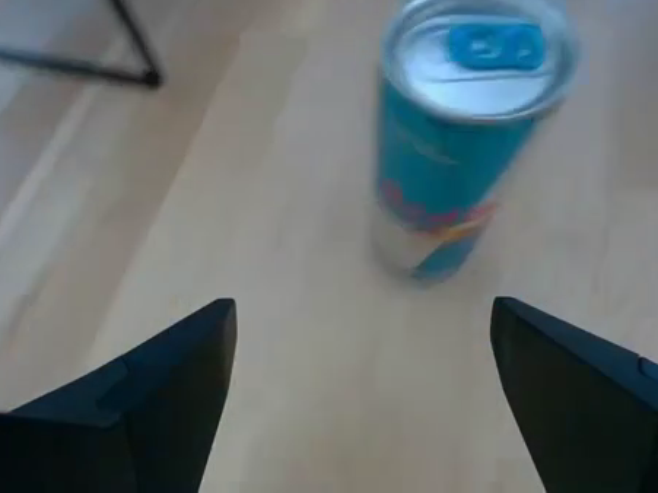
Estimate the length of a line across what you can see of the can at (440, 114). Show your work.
Physical span ≈ 4.4 cm
Endpoints: (381, 79), (512, 156)
Span in the image = √((512 - 381)² + (156 - 79)²) = 152 px
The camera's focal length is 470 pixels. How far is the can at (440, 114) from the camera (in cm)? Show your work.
Depth = focal length × physical span / span in the image = 470 × 4.4 / 152 = 13.6 cm
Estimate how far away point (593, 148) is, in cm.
26.1
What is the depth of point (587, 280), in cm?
23.1
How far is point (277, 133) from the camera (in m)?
0.29
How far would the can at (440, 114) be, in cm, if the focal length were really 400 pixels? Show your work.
Depth = focal length × physical span / span in the image = 400 × 4.4 / 152 = 11.6 cm
